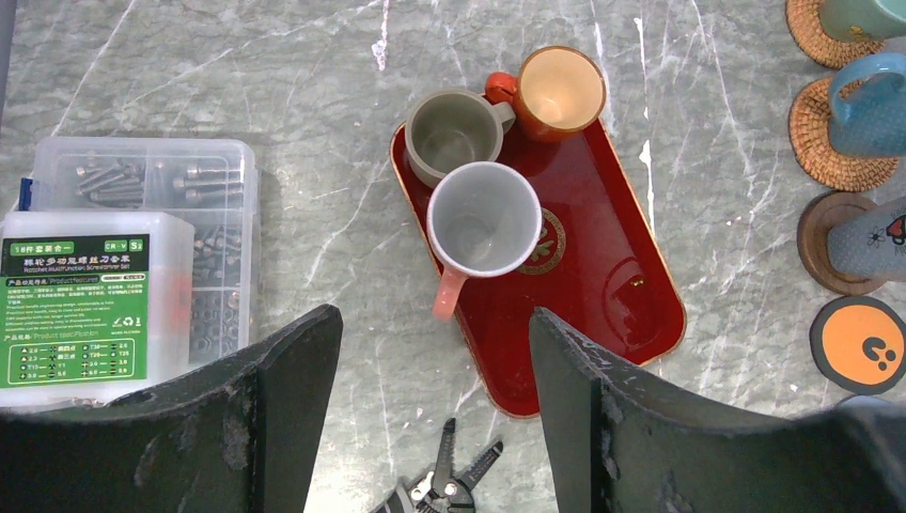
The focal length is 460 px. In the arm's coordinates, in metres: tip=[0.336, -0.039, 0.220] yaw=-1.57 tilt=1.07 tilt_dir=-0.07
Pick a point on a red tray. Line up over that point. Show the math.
Red tray: pixel (593, 275)
Spot straight below the gripper: (411, 328)
Offset right in the image ≈ 0.144 m
Offset up in the image ≈ 0.043 m
Image right, in the arm's axes = (cos(yaw), sin(yaw)) = (cos(-1.57), sin(-1.57)) = (0.001, -1.000)
Image up, in the arm's axes = (-sin(yaw), cos(yaw)) = (1.000, 0.001)
Move = offset right * image right + offset up * image up = 0.144 * (0.001, -1.000) + 0.043 * (1.000, 0.001) = (0.043, -0.144) m
Target = tip + move = (0.336, -0.039) + (0.043, -0.144) = (0.379, -0.183) m
Distance to move = sqrt(0.043^2 + (-0.144)^2) = 0.150 m
Lined up before the move (within 0.02 m)? 0.150 >= 0.02, so no
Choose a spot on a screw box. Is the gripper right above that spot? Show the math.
Screw box: pixel (187, 179)
Spot straight below the gripper: (411, 328)
Offset right in the image ≈ -0.153 m
Offset up in the image ≈ 0.095 m
Image right, in the arm's axes = (cos(yaw), sin(yaw)) = (cos(-1.57), sin(-1.57)) = (0.001, -1.000)
Image up, in the arm's axes = (-sin(yaw), cos(yaw)) = (1.000, 0.001)
Move = offset right * image right + offset up * image up = -0.153 * (0.001, -1.000) + 0.095 * (1.000, 0.001) = (0.095, 0.153) m
Target = tip + move = (0.336, -0.039) + (0.095, 0.153) = (0.431, 0.114) m
Distance to move = sqrt(0.095^2 + 0.153^2) = 0.180 m
Lined up (within 0.02 m)? 0.180 >= 0.02, so no
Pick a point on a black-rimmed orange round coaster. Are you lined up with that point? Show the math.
Black-rimmed orange round coaster: pixel (857, 333)
Spot straight below the gripper: (411, 328)
Offset right in the image ≈ 0.377 m
Offset up in the image ≈ -0.001 m
Image right, in the arm's axes = (cos(yaw), sin(yaw)) = (cos(-1.57), sin(-1.57)) = (0.001, -1.000)
Image up, in the arm's axes = (-sin(yaw), cos(yaw)) = (1.000, 0.001)
Move = offset right * image right + offset up * image up = 0.377 * (0.001, -1.000) + (-0.001) * (1.000, 0.001) = (-0.001, -0.377) m
Target = tip + move = (0.336, -0.039) + (-0.001, -0.377) = (0.335, -0.416) m
Distance to move = sqrt((-0.001)^2 + (-0.377)^2) = 0.377 m
Lined up (within 0.02 m)? 0.377 >= 0.02, so no
